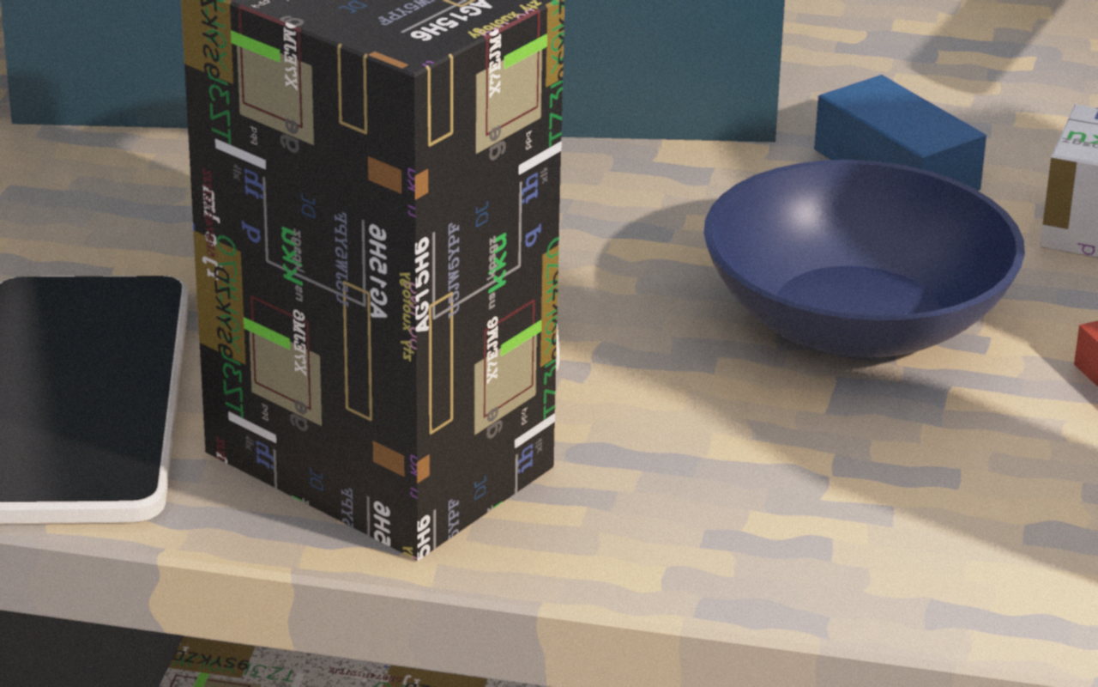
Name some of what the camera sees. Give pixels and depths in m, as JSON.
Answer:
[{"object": "bowl", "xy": [863, 254], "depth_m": 1.055}]

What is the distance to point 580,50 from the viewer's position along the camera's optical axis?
1121 mm

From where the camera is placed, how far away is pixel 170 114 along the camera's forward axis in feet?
3.737

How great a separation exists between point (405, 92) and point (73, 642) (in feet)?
2.944

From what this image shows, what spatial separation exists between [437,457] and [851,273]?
0.729ft

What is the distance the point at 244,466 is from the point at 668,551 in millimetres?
141

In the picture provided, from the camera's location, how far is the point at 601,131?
114.0cm

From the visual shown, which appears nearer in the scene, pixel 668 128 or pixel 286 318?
pixel 286 318

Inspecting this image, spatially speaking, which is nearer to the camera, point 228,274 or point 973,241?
point 228,274

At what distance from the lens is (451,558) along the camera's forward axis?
0.905 metres

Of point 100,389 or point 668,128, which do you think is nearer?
point 100,389

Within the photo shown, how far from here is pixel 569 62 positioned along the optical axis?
1.124 metres

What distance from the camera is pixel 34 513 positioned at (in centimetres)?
91.2

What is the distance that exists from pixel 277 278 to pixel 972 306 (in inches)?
9.49

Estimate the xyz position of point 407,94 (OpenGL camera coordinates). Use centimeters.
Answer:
(-4.0, 7.0, -81.8)

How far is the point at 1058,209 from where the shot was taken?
1064 mm

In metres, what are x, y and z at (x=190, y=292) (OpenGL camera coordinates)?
(-0.128, 0.018, -1.037)

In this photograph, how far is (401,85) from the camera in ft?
2.683
